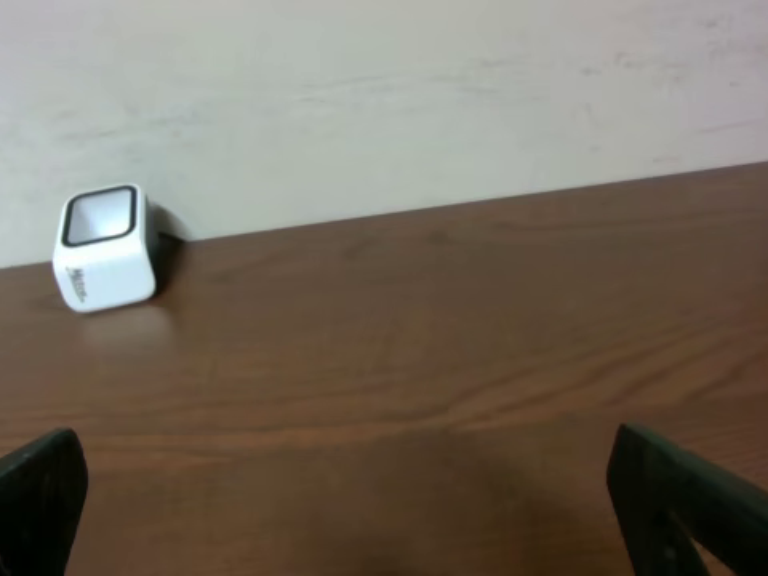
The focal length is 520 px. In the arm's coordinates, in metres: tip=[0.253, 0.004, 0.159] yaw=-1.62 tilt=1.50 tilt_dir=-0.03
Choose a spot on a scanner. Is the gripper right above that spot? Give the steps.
Scanner: pixel (108, 248)
Spot straight below the gripper: below the image
Offset right in the image ≈ -0.233 m
Offset up in the image ≈ 0.362 m
Image right, in the arm's axes = (cos(yaw), sin(yaw)) = (cos(-1.62), sin(-1.62)) = (-0.049, -0.999)
Image up, in the arm's axes = (-sin(yaw), cos(yaw)) = (0.999, -0.049)
Move = offset right · image right + offset up · image up = -0.233 · (-0.049, -0.999) + 0.362 · (0.999, -0.049) = (0.373, 0.215) m
Goal = tip + move = (0.253, 0.004) + (0.373, 0.215) = (0.626, 0.219) m
Length of the move = √(0.373² + 0.215²) = 0.431 m
Lined up (within 0.02 m)? 0.431 ≥ 0.02, so no
